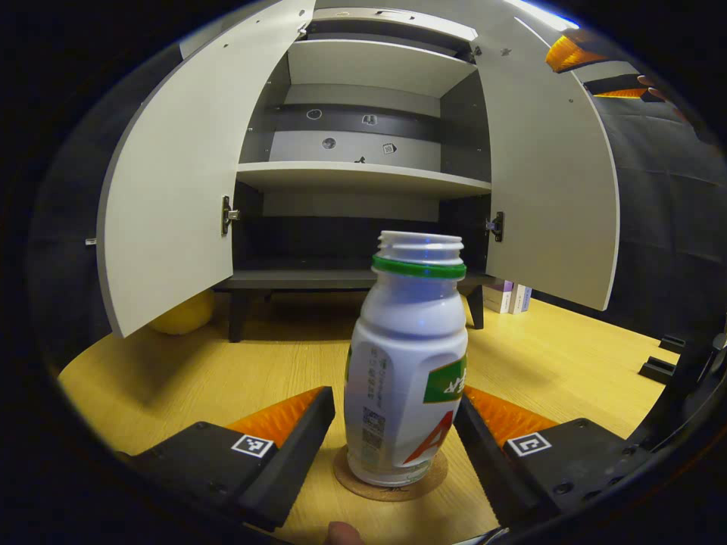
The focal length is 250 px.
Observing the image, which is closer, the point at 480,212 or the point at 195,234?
the point at 195,234

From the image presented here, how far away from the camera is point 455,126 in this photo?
1.588 ft

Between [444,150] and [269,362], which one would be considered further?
[444,150]

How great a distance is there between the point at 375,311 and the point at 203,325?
464 millimetres

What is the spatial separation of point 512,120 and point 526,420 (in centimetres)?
46.6

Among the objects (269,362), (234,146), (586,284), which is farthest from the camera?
(269,362)

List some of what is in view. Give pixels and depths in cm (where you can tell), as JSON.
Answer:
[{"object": "round cork coaster", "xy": [390, 495]}, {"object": "white bottle", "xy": [410, 363], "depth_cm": 8.1}, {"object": "yellow ball", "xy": [183, 313]}]

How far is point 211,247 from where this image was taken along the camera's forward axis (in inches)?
10.18

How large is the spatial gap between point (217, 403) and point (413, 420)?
261mm

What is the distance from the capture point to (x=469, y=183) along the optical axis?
1.163 ft

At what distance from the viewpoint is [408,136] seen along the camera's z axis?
56.6 centimetres

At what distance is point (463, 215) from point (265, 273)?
0.41 metres

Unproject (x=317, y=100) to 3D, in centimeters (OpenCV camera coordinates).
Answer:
(-14.6, -53.8, 50.0)

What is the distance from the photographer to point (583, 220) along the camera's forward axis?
198 mm

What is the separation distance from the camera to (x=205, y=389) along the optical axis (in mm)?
231

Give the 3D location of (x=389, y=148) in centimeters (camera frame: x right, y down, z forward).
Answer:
(6.0, -37.4, 56.3)

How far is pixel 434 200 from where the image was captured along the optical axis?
0.57 metres

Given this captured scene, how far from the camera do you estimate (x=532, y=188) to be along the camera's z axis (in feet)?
0.90
